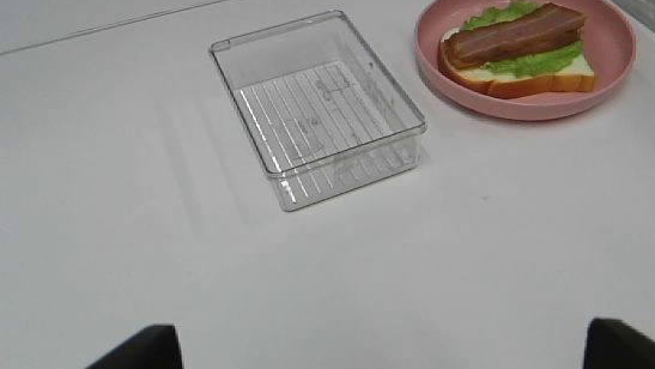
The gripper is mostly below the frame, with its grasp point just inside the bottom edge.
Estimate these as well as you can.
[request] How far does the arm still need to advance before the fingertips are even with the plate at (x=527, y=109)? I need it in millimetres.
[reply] 408
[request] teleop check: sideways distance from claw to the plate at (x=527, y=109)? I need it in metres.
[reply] right: 0.133
